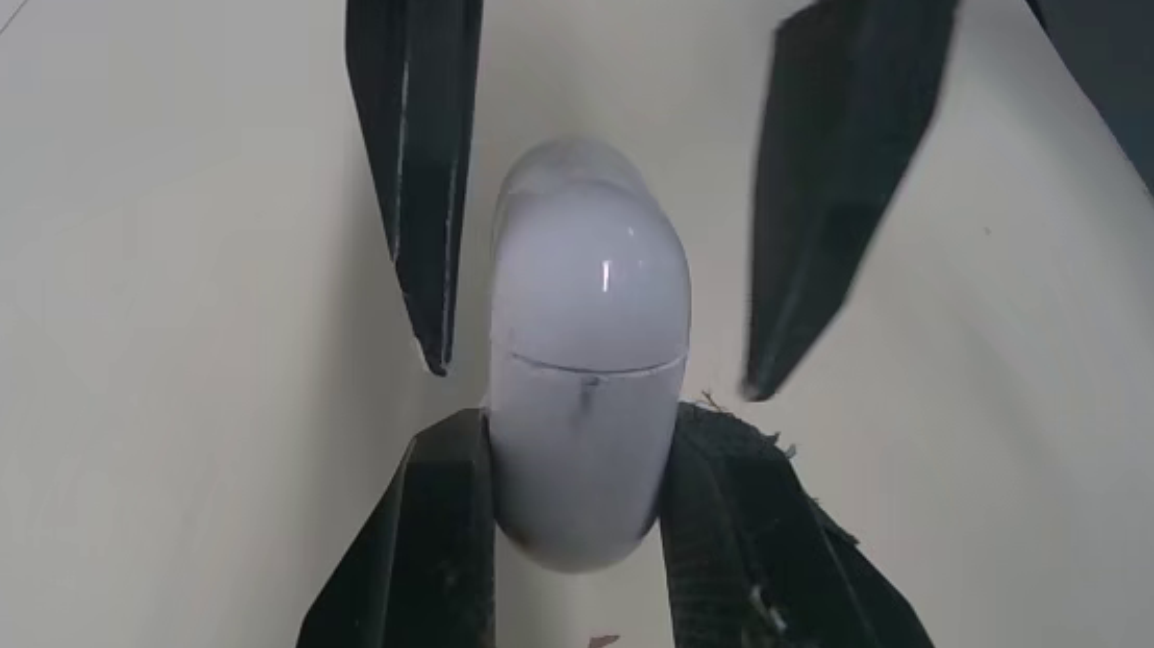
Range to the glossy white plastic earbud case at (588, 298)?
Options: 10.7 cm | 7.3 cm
7.3 cm
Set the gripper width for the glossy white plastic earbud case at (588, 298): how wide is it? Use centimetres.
1.8 cm.
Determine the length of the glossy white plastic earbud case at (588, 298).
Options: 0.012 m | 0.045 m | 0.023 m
0.045 m
